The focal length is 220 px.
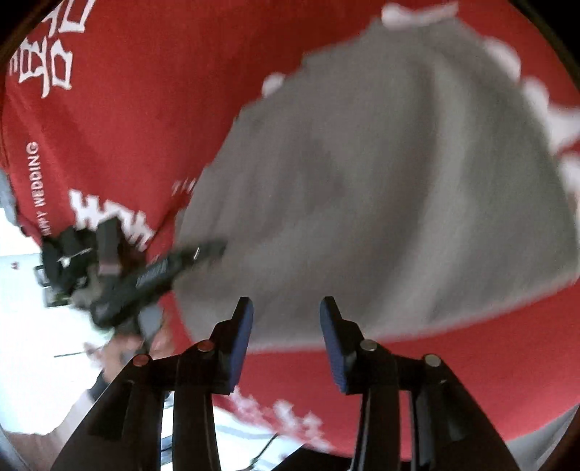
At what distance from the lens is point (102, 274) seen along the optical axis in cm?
16.8

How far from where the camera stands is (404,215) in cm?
14.1

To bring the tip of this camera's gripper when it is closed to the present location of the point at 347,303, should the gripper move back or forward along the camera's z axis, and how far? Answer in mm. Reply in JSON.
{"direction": "forward", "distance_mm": 33}

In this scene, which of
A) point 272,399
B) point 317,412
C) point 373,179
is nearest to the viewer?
point 373,179

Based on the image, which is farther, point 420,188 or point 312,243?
point 312,243

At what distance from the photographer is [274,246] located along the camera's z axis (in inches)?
8.44

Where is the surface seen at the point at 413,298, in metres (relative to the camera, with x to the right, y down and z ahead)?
(0.086, 0.034, 0.129)

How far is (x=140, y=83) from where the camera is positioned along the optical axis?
6.87 inches

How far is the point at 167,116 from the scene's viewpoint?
0.759 ft

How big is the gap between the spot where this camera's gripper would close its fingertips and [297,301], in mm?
68

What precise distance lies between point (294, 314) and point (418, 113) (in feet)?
0.673

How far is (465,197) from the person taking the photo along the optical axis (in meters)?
0.110

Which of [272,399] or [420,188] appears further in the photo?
[272,399]

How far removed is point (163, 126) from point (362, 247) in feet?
0.965

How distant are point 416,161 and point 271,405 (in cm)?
31.0

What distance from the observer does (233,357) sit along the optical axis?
78mm

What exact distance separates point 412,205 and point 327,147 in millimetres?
95

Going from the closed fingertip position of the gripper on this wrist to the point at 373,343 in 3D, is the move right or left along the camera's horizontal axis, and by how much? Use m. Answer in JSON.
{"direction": "right", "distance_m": 0.035}

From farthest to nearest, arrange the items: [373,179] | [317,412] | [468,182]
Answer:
[317,412] > [373,179] > [468,182]

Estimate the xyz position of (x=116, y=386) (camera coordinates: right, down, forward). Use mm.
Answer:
(-63, 52, 53)

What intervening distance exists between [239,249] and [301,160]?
0.115 m

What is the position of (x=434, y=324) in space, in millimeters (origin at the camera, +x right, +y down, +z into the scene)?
(99, 51, 118)

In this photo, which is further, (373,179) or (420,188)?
(373,179)

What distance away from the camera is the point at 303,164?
203mm

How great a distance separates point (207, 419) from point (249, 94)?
324mm

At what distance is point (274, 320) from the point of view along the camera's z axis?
210 mm

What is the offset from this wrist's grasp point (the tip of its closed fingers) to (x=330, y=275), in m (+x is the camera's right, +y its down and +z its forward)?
(0.036, -0.014, 0.048)
